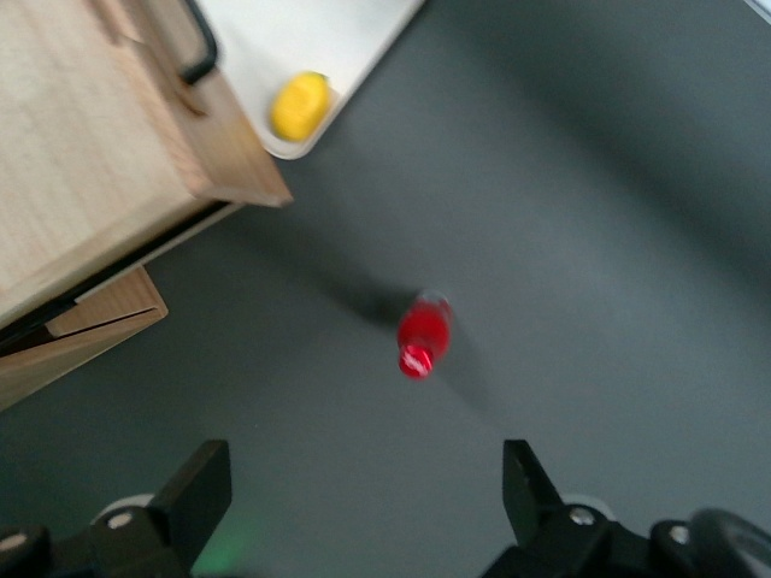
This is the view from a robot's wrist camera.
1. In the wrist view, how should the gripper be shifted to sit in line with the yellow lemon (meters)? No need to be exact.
Move 0.09 meters to the left and 0.21 meters up.
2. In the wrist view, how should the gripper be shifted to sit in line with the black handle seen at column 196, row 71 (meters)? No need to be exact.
Move 0.12 meters to the left and 0.18 meters up.
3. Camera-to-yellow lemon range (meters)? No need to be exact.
Close to 0.50 meters.
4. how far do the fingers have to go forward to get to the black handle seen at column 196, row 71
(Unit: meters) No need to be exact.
Something like 0.18 meters.
